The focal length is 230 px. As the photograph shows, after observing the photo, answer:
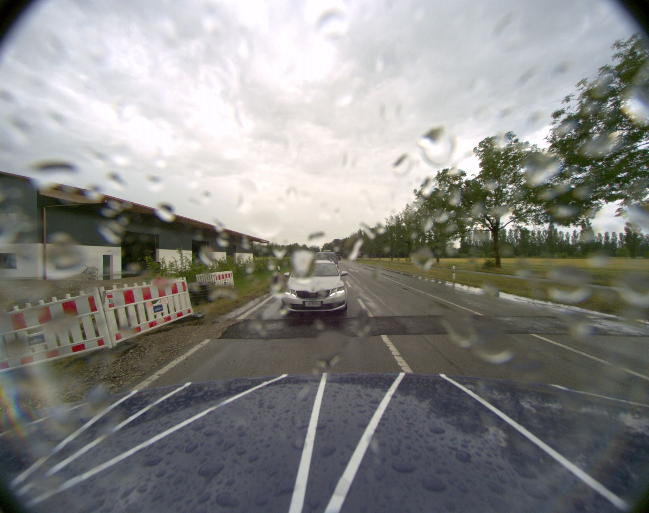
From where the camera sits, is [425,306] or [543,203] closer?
[425,306]

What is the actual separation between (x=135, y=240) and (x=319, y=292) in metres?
66.4

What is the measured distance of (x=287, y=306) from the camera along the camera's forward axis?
5.55 meters

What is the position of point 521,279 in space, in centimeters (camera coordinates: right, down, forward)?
(1392, 142, 1618)

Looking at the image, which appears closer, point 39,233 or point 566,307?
point 566,307

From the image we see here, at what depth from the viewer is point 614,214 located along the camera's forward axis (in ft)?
45.2

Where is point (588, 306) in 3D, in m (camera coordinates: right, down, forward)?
(8.76, 1.59, 7.60)

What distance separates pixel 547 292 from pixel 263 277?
19.2m

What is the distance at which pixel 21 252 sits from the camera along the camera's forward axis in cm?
1876

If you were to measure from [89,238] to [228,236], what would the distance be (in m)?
32.7

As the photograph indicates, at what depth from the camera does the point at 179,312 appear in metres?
5.86

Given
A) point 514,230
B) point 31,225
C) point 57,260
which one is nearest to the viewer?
point 31,225

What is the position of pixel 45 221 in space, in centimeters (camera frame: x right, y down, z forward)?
(-2341, -314, 1903)

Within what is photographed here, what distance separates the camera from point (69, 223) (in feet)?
68.7

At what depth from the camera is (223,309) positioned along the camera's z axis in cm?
726

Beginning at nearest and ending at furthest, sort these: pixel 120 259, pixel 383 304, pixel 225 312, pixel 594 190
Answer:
pixel 225 312
pixel 383 304
pixel 594 190
pixel 120 259

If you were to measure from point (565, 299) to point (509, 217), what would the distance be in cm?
1877

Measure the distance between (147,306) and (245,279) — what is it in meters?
14.9

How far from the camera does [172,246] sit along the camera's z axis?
34911 mm

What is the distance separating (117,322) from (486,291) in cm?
1418

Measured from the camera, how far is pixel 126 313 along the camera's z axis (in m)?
4.21

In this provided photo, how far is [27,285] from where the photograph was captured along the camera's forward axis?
52.9ft

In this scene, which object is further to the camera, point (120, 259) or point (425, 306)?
point (120, 259)
